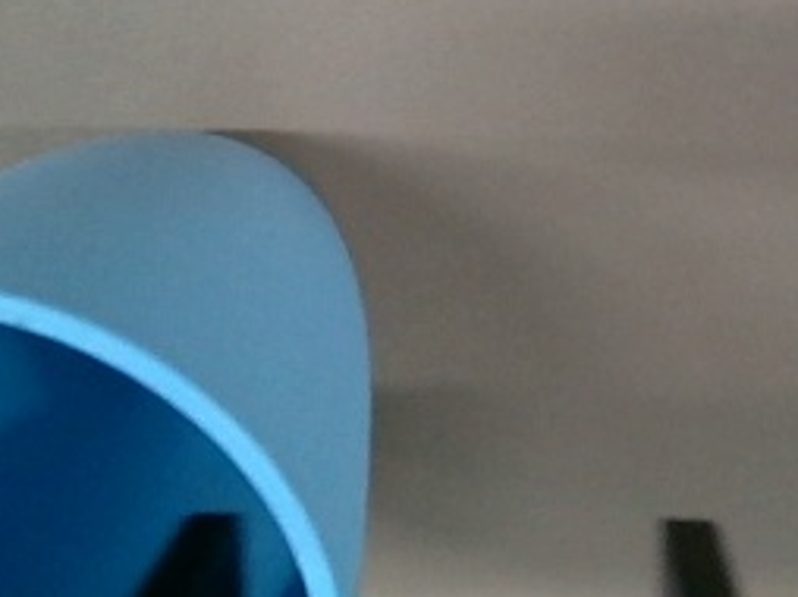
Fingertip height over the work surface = 6.0 centimetres.
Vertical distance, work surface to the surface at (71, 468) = 2.4 centimetres.
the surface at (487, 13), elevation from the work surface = 0.0 centimetres.
